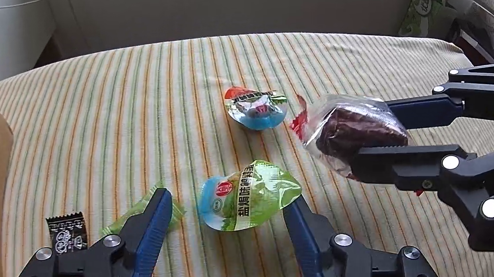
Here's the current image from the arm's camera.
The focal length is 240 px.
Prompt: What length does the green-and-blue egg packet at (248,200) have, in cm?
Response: 4.8 cm or so.

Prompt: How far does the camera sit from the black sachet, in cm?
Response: Approximately 10.7 cm.

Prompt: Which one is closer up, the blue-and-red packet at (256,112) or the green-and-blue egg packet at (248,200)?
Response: The green-and-blue egg packet is closer.

